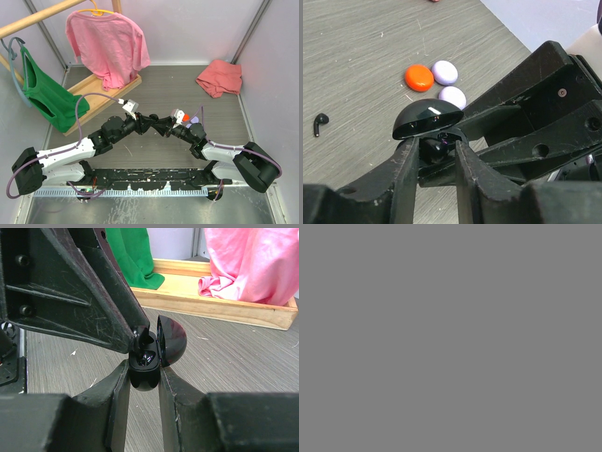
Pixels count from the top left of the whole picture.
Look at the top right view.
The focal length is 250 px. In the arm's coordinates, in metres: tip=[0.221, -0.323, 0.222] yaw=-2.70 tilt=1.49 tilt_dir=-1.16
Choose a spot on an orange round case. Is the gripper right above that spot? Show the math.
Orange round case: pixel (420, 77)
Spot straight below the gripper: (434, 145)
Gap right in the picture ≈ 0.040 m, ignoring height (the point only appears left of the landing spot because of the viewpoint)
Gap up in the picture ≈ 0.213 m
Picture right, in the arm's axes = (cos(yaw), sin(yaw)) = (cos(-2.70), sin(-2.70)) = (-0.904, -0.427)
Picture up, in the arm's axes = (-sin(yaw), cos(yaw)) = (0.427, -0.904)
Move = gap right * picture right + gap up * picture up = 0.040 * (-0.904, -0.427) + 0.213 * (0.427, -0.904) = (0.055, -0.210) m
New position = tip + move = (0.221, -0.323) + (0.055, -0.210) = (0.276, -0.533) m
Length of the move = sqrt(0.055^2 + (-0.210)^2) = 0.217 m
Lined up (within 0.02 m)? 0.217 >= 0.02, so no
